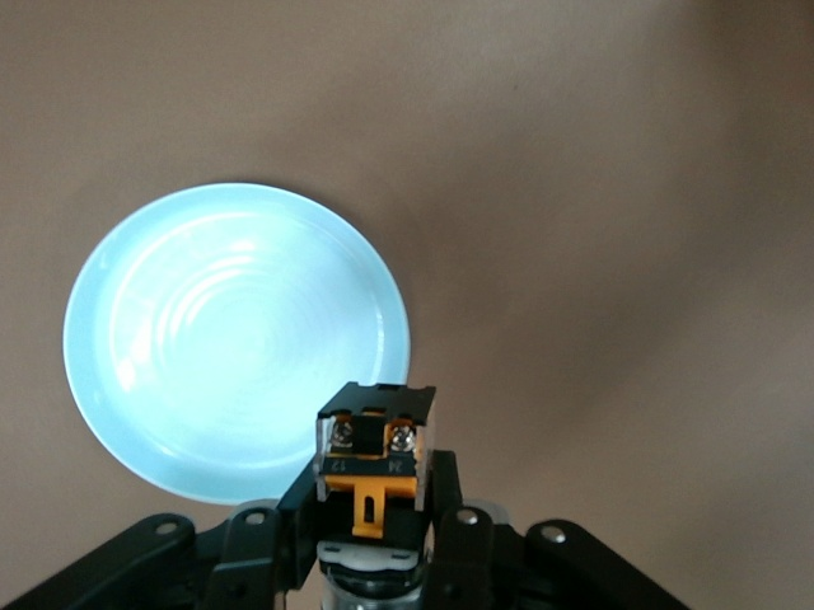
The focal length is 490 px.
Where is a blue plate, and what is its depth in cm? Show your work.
Location: (233, 304)
Edges: (106, 445), (348, 223)
Span in pixels = sqrt((348 - 106)^2 + (445 - 223)^2) = 328 px
Physical span ≈ 18.3 cm
Depth = focal length * physical span / span in pixels = 490 * 18.3 / 328 = 27.3 cm
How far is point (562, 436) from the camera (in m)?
0.348
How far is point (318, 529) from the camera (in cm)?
12.5
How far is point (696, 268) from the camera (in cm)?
34.4
